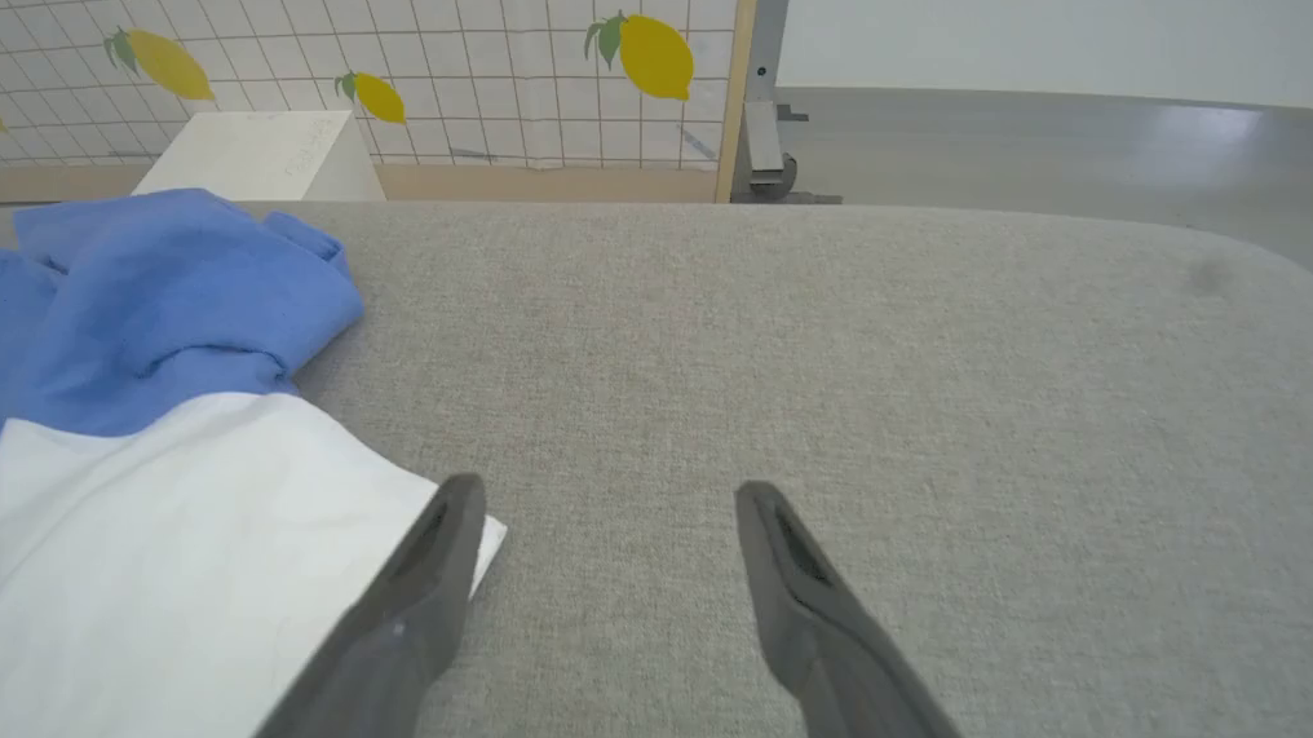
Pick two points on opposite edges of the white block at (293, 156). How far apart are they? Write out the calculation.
True size ~ 24.7 cm
Edge pixels: (160, 156), (370, 156)
Apparent size = 370 - 160 = 210 px
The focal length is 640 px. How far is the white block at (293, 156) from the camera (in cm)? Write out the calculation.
Depth = focal length * true size / apparent size = 640 * 24.7 / 210 = 75.3 cm
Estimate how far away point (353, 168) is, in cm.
80.2
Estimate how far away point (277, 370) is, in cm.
22.5
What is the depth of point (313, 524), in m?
0.17
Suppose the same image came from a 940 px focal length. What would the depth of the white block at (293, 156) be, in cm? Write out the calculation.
Depth = focal length * true size / apparent size = 940 * 24.7 / 210 = 110.6 cm
